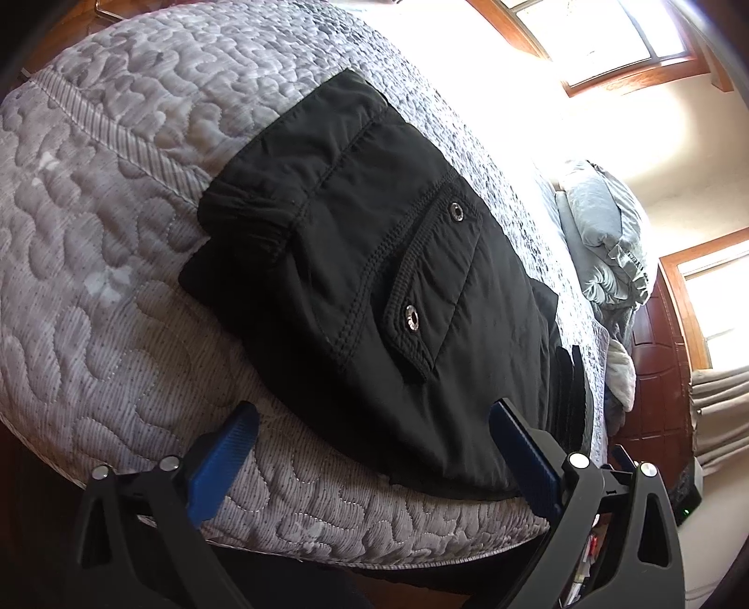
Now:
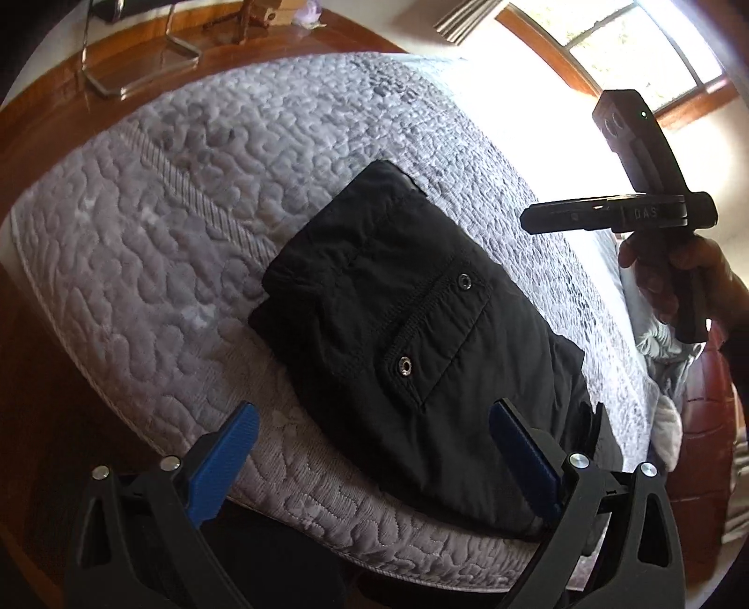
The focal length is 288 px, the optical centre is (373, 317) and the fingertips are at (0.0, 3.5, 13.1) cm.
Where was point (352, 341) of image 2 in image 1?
[343, 288]
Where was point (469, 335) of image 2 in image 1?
[468, 275]
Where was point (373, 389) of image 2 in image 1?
[377, 354]
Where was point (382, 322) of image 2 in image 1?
[373, 262]
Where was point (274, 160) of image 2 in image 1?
[210, 80]
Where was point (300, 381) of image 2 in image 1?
[267, 358]
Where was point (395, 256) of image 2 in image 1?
[377, 178]
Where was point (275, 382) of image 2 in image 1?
[228, 368]
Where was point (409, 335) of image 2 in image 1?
[409, 277]
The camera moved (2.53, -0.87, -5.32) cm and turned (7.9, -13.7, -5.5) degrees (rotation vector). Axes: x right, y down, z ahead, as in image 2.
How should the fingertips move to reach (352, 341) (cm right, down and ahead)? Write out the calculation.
Match in image 1: (343, 288)
Lens distortion: small
With the camera's turn undone = (343, 288) rotated by (-7.9, 13.7, 5.5) degrees = (413, 328)
Shift in x = 413 - 352 = 61 px
Pixels from centre = 413 - 373 = 40 px
Depth = (focal length * move right - pixels from centre * move ahead) / shift = (288 * 2.53 - 40 * (-5.32)) / 61 = (728.64 - (-212.8)) / 61 = 941.44 / 61 = 15.4 cm
Right of the camera = (x - centre x) * depth / focal length = (352 - 373) * 15.4 / 288 = -1.1 cm
Down from the camera = (y - centre y) * depth / focal length = (341 - 317) * 15.4 / 288 = 1.3 cm
From the fingertips = (right, down, depth) - fingertips = (-1.1, 1.3, 15.4) - (0.0, 3.5, 13.1) = (-1.1, -2.2, 2.3) cm
Between the fingers? no
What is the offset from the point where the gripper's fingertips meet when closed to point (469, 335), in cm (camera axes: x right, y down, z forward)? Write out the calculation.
Match in image 1: (468, 275)
Lens distortion: small
With the camera's turn undone = (468, 275) rotated by (-7.9, 13.7, 5.5) degrees = (554, 326)
Shift in x = 554 - 469 = 85 px
Pixels from centre = 554 - 373 = 181 px
Depth = (focal length * move right - pixels from centre * move ahead) / shift = (288 * 2.53 - 181 * (-5.32)) / 85 = (728.64 - (-962.92)) / 85 = 1691.56 / 85 = 19.9 cm
Right of the camera ~ 6.9 cm
Down from the camera ~ 1.3 cm
From the fingertips = (right, down, depth) - fingertips = (6.9, 1.3, 19.9) - (0.0, 3.5, 13.1) = (6.9, -2.2, 6.8) cm
Between the fingers? no
